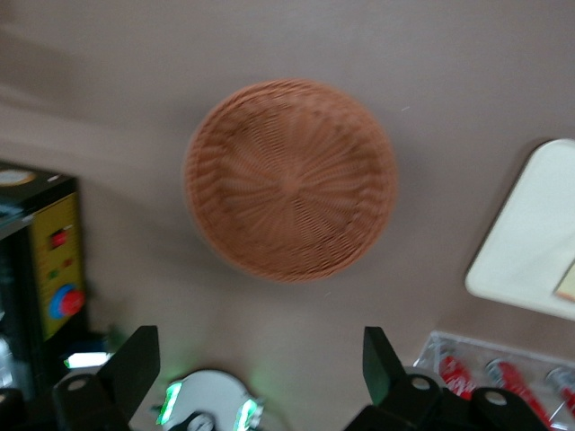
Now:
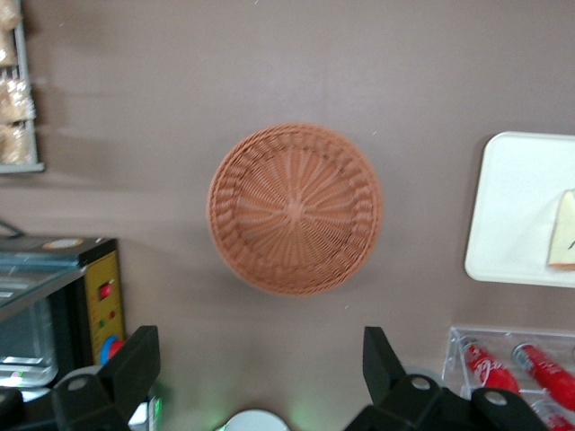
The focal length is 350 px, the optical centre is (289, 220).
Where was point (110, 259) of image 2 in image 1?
[67, 202]
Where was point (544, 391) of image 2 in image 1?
hidden
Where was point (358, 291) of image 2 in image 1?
[344, 281]
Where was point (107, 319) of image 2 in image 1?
[60, 268]
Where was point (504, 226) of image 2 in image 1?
[523, 244]
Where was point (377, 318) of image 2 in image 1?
[357, 310]
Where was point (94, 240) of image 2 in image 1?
[47, 178]
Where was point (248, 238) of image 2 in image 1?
[230, 206]
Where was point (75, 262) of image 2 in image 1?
[19, 209]
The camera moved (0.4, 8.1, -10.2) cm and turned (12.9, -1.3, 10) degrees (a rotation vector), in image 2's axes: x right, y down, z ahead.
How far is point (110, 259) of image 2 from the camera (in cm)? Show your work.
Same point in image 1: (67, 202)
Lens distortion: small
Corrected for the turn = (67, 202) rotated by (-12.9, 1.3, -10) degrees = (79, 320)
Disparity in y = 320 - 259 = 61 px
Pixels from centre = 320 - 220 = 100 px
Depth = (focal length * move down - pixels from centre * move ahead) / disparity = (350 * 8.1 - 100 * (-10.2)) / 61 = (2835 - (-1020)) / 61 = 3855 / 61 = 63.2 cm
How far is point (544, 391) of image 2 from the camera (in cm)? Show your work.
Same point in image 1: hidden, so can't triangulate
Estimated depth ≈ 59.7 cm
